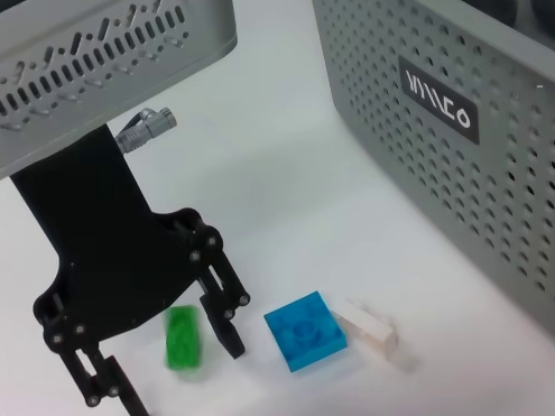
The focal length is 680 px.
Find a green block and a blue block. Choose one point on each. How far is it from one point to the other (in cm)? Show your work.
Green block: at (183, 338), depth ≈ 35.1 cm
Blue block: at (304, 330), depth ≈ 34.0 cm
Offset in the image plane ≈ 6.1 cm
Depth offset = 35.1 - 34.0 = 1.1 cm
Distance = sqrt(offset in the image plane^2 + depth offset^2) = sqrt(6.1^2 + 1.1^2) = 6.2 cm
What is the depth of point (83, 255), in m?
0.254
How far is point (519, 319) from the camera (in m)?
0.325
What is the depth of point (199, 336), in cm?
36.2
